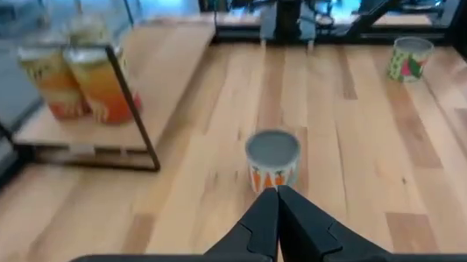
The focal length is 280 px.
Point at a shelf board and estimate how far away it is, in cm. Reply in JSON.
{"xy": [165, 48], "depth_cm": 56.1}
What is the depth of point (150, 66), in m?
0.513
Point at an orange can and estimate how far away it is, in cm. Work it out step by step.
Position in the image: (91, 67)
Endpoints: (83, 50), (117, 123)
Size in pixels = √((117 - 83)² + (123 - 50)²) = 81 px
True size ≈ 9.8 cm
Depth = focal length × true size / size in pixels = 280 × 9.8 / 81 = 33.9 cm
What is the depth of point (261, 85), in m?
0.534
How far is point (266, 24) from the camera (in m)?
0.666
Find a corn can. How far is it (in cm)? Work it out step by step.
Position in the image: (42, 61)
Endpoints: (35, 48), (72, 118)
Size in pixels = √((72 - 35)² + (118 - 48)²) = 79 px
True size ≈ 9.7 cm
Depth = focal length × true size / size in pixels = 280 × 9.7 / 79 = 34.4 cm
